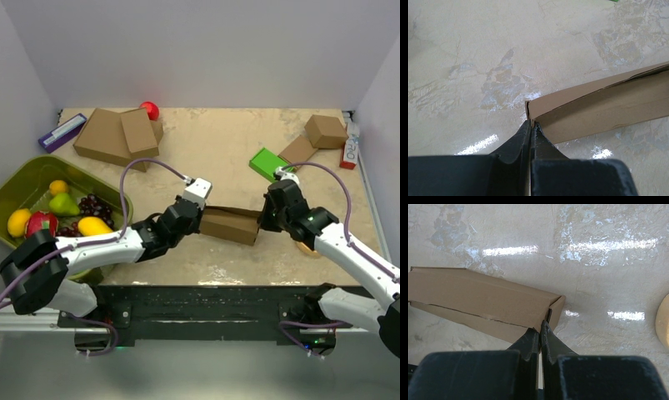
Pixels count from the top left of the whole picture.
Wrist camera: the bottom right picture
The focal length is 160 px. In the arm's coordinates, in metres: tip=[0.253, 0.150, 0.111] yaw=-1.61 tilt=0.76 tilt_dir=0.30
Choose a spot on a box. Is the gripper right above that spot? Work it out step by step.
Box: at (485, 300)
Going straight down, the gripper lands at: (557, 308)
Gap right in the image ~ -0.056 m
Gap up in the image ~ 0.020 m
Image right, in the arm's axes = (cos(yaw), sin(yaw)) = (cos(-1.61), sin(-1.61)) = (-0.039, -0.999)
Image up, in the arm's axes = (-sin(yaw), cos(yaw)) = (0.999, -0.039)
Move = gap right * image right + gap up * image up = -0.056 * (-0.039, -0.999) + 0.020 * (0.999, -0.039) = (0.022, 0.055) m
New position = tip + move = (0.253, 0.150) + (0.022, 0.055) = (0.275, 0.205) m
Distance to move = sqrt(0.022**2 + 0.055**2) = 0.059 m
Lined up (within 0.02 m)? 0.059 >= 0.02, so no
